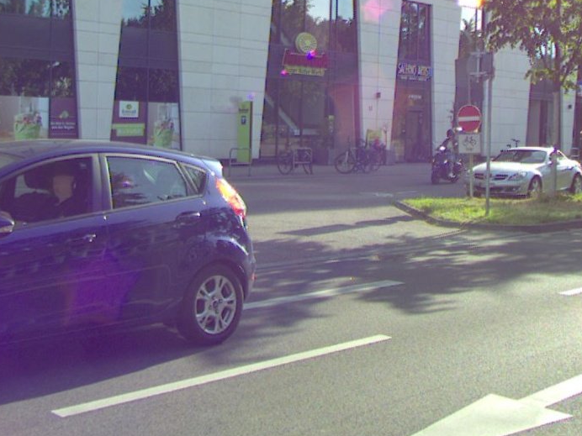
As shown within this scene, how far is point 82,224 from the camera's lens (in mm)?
5303

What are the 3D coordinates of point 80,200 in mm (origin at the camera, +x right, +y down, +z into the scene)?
(-1532, -119, 5948)

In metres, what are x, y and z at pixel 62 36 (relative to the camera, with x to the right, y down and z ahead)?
(-6.81, -5.20, 24.00)

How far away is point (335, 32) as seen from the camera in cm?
3336

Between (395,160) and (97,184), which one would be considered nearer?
(97,184)

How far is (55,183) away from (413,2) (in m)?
32.4

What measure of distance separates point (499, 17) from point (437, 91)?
19.8 meters

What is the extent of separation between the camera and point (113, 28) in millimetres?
25068

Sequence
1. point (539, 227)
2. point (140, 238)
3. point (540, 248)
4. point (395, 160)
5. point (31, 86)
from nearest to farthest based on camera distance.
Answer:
point (140, 238)
point (540, 248)
point (539, 227)
point (31, 86)
point (395, 160)

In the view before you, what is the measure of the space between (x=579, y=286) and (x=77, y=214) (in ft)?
18.5

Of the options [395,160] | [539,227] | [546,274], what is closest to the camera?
[546,274]

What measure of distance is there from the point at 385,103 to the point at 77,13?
1551cm

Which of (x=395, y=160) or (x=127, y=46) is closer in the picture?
(x=127, y=46)

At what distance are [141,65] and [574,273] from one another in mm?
18657

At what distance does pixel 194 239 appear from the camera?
593cm

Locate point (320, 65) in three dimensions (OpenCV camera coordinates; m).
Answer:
(1.08, -5.69, 32.56)

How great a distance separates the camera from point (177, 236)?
5.85 metres

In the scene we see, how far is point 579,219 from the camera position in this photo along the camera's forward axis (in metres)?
16.1

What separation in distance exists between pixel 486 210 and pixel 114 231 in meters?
11.7

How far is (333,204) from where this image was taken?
1871 cm

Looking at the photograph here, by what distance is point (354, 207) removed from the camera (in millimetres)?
18131

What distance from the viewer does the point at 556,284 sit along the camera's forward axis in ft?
30.7

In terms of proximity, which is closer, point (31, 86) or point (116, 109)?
point (31, 86)
